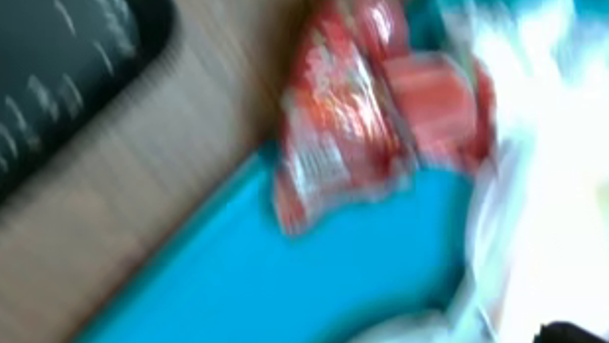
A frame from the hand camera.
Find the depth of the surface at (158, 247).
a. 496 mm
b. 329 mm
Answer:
b
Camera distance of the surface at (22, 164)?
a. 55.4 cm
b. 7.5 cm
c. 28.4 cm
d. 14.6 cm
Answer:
c
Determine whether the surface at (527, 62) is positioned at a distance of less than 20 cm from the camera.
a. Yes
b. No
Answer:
b
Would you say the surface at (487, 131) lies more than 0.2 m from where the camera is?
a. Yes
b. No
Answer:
a
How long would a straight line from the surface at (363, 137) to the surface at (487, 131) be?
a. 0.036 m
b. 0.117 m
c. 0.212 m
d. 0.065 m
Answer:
d
